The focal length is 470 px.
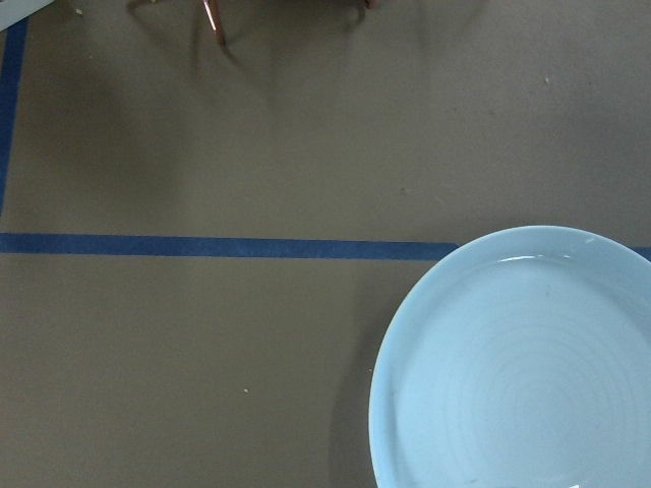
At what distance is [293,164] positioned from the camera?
0.818ft

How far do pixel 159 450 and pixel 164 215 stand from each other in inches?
4.38

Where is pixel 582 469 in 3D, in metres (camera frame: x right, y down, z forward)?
(0.127, 0.110, 0.233)

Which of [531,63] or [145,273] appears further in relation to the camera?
[531,63]

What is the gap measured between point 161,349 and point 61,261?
6.4 centimetres

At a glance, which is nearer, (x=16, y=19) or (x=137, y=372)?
(x=137, y=372)

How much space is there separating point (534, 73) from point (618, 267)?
0.397 ft

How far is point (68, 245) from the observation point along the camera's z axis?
22.8cm

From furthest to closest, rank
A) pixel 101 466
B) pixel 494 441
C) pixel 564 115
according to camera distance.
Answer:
1. pixel 564 115
2. pixel 494 441
3. pixel 101 466

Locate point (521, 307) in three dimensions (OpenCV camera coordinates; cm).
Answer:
(10.2, 3.2, 24.7)

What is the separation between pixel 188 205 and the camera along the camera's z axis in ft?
0.78

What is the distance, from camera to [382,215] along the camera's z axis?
25.0 centimetres

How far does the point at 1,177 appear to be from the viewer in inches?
9.09

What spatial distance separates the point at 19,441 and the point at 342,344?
152mm

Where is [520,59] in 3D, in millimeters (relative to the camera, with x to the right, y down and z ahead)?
(114, -110, 278)

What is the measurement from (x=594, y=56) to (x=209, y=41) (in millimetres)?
228

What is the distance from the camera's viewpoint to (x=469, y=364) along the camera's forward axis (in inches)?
9.38

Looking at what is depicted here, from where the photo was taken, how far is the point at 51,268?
0.23m

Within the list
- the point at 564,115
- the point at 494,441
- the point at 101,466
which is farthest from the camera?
the point at 564,115

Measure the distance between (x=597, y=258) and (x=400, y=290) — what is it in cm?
10.4

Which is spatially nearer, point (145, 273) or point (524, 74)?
point (145, 273)

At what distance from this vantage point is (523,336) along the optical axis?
24.4 cm

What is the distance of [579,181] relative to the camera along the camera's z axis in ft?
0.88
